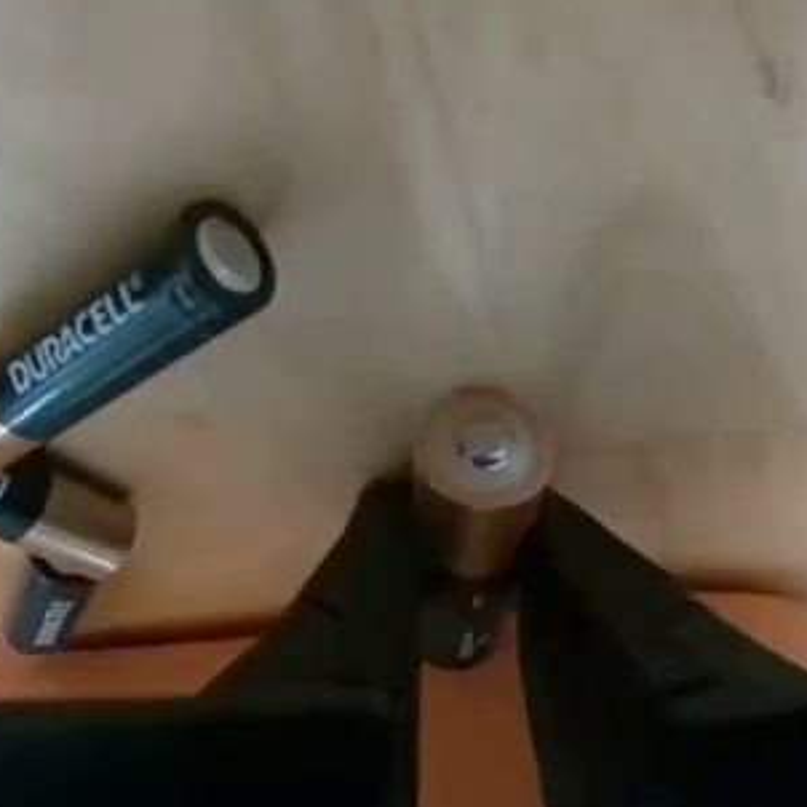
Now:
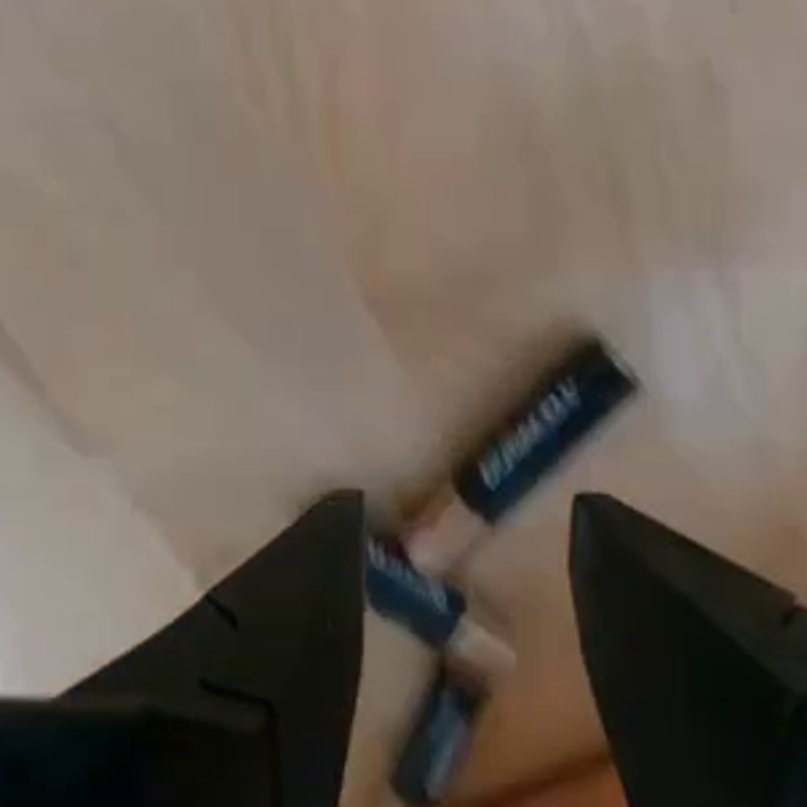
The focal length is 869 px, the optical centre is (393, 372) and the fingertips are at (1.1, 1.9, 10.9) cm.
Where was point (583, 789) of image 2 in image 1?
[219, 650]
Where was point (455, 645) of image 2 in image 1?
[38, 529]
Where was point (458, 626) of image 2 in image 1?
[44, 509]
